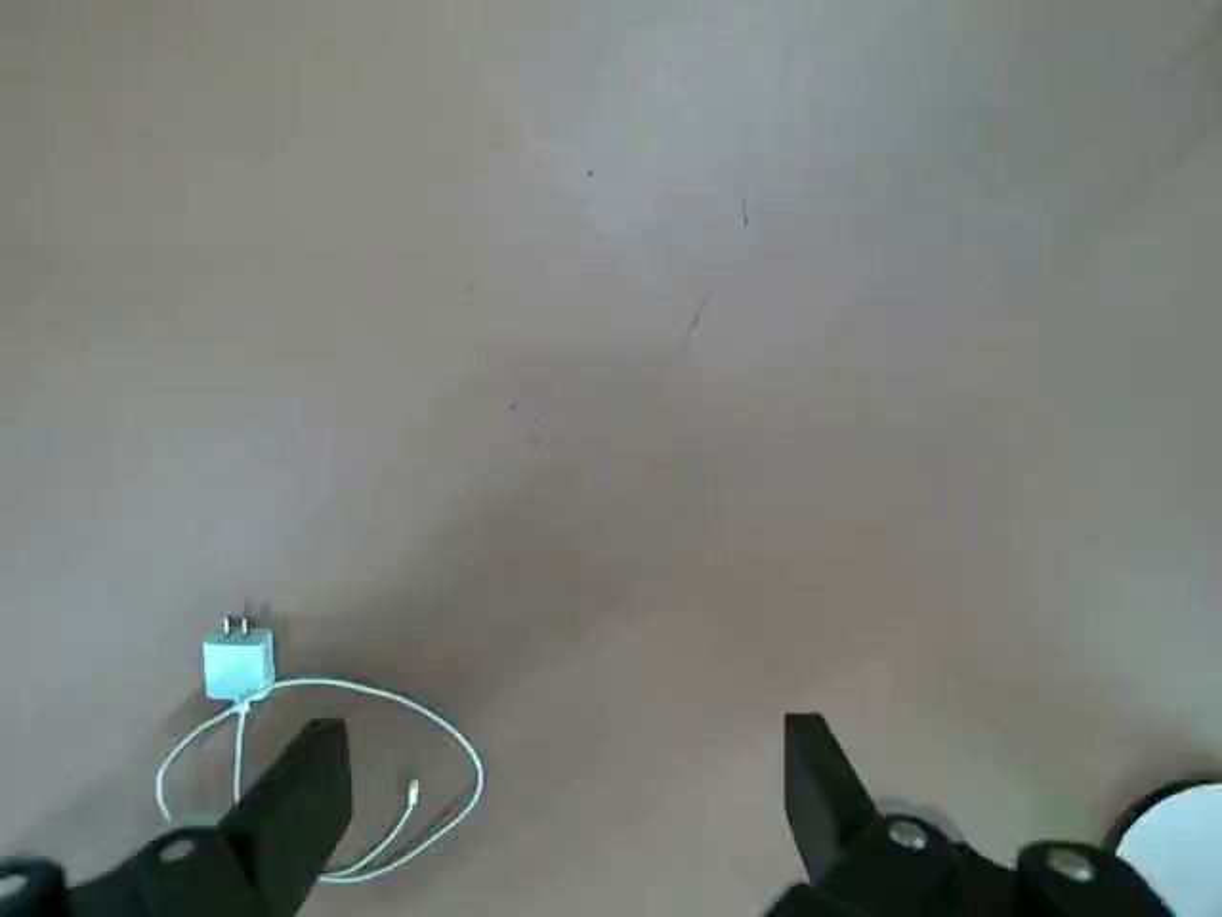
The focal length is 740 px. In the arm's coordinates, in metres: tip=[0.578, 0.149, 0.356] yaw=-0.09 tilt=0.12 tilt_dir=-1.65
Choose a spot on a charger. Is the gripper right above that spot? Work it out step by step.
Charger: pixel (239, 661)
Going straight down, the gripper lands at: (601, 420)
Offset right in the image: about -0.252 m
Offset up in the image: about -0.162 m
Image right, in the arm's axes = (cos(yaw), sin(yaw)) = (cos(-0.09), sin(-0.09)) = (0.996, -0.090)
Image up, in the arm's axes = (-sin(yaw), cos(yaw)) = (0.090, 0.996)
Move = offset right * image right + offset up * image up = -0.252 * (0.996, -0.090) + (-0.162) * (0.090, 0.996) = (-0.266, -0.139) m
New position = tip + move = (0.578, 0.149) + (-0.266, -0.139) = (0.312, 0.010) m
Distance to move = sqrt((-0.266)^2 + (-0.139)^2) = 0.300 m
Lined up (within 0.02 m)? 0.300 >= 0.02, so no
